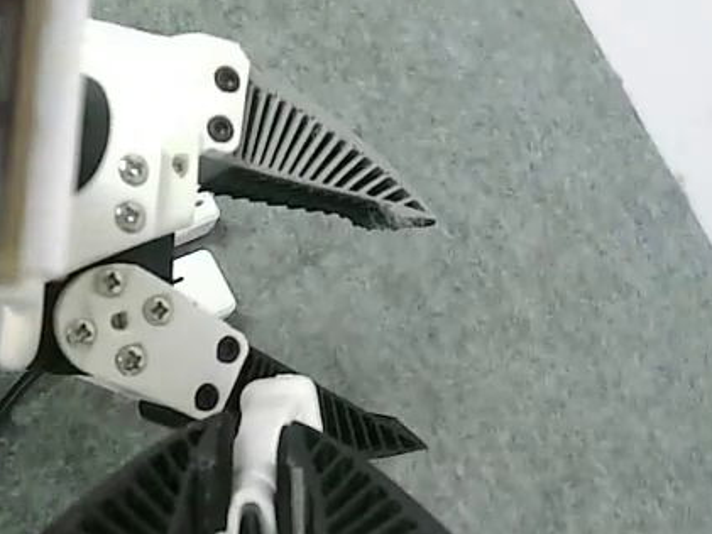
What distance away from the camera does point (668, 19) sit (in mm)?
466

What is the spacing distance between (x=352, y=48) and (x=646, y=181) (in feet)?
0.647

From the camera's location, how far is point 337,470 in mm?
116

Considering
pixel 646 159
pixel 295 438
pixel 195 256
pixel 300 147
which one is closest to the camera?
pixel 295 438

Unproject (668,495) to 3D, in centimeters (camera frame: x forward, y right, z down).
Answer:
(40.0, 16.2, 11.9)

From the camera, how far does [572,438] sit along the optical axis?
385 millimetres

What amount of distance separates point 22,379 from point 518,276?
0.808 feet

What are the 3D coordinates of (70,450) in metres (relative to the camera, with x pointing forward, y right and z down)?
(0.284, -0.110, 0.070)

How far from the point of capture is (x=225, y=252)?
34.0 centimetres

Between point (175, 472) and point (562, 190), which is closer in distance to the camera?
point (175, 472)

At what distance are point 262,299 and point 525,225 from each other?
0.157m

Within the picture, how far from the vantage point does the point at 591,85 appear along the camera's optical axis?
0.479 metres

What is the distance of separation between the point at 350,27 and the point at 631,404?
24.7 cm

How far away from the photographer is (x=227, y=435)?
12.7 cm

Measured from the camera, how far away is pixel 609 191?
45.4cm

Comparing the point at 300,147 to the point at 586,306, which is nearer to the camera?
the point at 300,147

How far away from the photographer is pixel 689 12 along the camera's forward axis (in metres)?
0.457

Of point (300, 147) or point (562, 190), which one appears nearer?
point (300, 147)

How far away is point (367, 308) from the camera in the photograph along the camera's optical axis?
1.180 ft

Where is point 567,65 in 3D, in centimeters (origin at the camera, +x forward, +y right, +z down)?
(47.5, 12.6, -12.0)

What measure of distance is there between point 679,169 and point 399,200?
33.8cm

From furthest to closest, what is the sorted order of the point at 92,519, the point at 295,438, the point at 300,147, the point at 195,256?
the point at 195,256 > the point at 300,147 > the point at 295,438 > the point at 92,519

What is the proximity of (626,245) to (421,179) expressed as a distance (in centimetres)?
13.3
